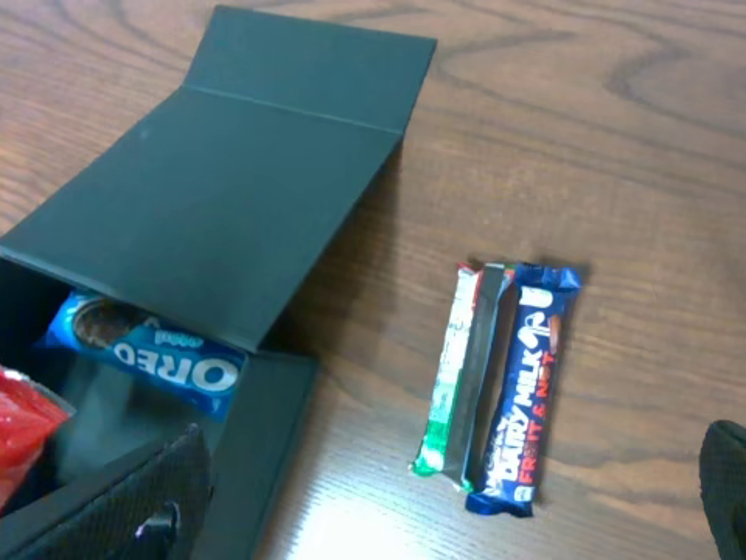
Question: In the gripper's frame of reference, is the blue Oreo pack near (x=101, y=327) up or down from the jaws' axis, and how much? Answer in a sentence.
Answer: In the gripper's frame, the vertical correction needed to align with the blue Oreo pack near (x=101, y=327) is 9.4cm down.

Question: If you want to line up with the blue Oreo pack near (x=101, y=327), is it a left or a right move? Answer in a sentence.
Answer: Measured against the claw, the blue Oreo pack near (x=101, y=327) lies left.

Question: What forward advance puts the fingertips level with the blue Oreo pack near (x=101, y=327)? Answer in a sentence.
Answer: The gripper's remaining advance to be level with the blue Oreo pack near (x=101, y=327) is 21.0cm.

